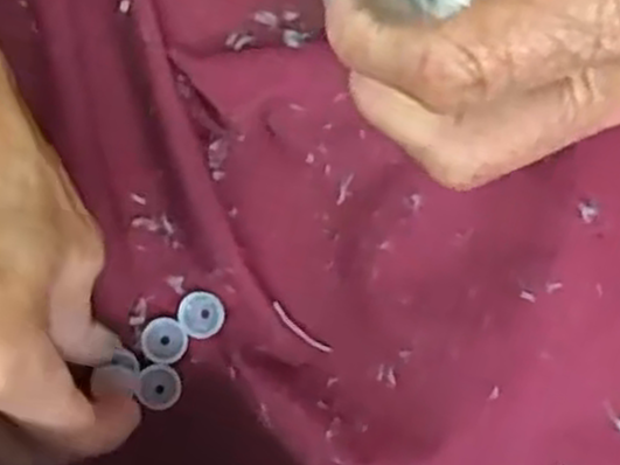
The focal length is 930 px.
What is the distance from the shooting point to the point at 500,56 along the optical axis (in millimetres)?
190

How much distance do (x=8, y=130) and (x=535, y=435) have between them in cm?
17.0

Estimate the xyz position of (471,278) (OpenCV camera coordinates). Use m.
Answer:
(0.048, 0.015, 0.289)

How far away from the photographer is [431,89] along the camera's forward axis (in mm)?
195

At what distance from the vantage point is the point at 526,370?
0.899ft

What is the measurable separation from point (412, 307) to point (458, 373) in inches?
1.03

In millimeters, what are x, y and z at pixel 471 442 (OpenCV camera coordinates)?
(46, 61, 273)

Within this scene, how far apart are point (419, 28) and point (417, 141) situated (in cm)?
3.2

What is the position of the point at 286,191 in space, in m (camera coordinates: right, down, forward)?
(-0.009, -0.014, 0.328)

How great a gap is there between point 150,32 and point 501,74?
0.14 meters

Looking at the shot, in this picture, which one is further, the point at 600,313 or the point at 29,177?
the point at 600,313

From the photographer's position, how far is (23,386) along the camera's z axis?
234 mm

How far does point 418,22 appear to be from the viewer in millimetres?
192

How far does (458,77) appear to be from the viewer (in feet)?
0.63

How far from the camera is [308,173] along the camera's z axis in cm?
32.2

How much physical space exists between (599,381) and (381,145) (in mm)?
97

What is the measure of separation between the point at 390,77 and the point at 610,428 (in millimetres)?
138

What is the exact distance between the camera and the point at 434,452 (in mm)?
276

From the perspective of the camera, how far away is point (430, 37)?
0.19m
